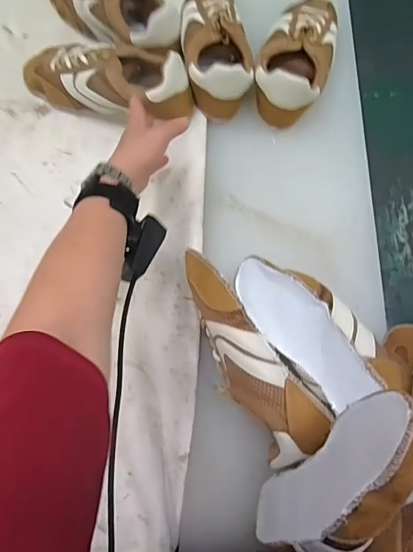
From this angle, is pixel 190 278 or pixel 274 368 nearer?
pixel 274 368

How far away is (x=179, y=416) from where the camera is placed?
0.467 meters

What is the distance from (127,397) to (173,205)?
9.47 inches

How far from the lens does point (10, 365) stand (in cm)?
23.5

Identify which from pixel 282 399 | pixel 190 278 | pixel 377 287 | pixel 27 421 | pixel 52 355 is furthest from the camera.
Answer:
pixel 377 287

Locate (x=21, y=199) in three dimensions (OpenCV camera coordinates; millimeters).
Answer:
(-246, -103, 550)

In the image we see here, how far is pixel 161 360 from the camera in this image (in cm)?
48.6

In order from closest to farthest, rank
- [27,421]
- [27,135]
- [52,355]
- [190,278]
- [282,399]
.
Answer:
[27,421] → [52,355] → [282,399] → [190,278] → [27,135]

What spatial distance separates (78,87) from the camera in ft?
1.734

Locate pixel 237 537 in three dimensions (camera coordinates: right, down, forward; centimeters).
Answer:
(3.4, 28.8, 47.5)

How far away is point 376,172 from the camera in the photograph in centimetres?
60.9

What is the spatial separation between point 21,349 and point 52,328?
2.6 centimetres

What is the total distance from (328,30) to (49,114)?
0.413m

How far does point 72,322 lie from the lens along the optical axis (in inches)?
11.09

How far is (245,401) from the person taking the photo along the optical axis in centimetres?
40.7

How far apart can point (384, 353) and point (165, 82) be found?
40.4 cm

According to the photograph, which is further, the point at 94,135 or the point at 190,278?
the point at 94,135

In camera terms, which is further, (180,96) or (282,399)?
(180,96)

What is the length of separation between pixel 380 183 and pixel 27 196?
50.1 centimetres

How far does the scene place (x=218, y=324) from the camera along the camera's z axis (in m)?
0.413

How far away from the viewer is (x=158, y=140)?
0.434 metres

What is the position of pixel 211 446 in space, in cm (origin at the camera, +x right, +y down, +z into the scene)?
(0.6, 19.8, 49.5)

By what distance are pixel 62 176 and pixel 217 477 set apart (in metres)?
0.424
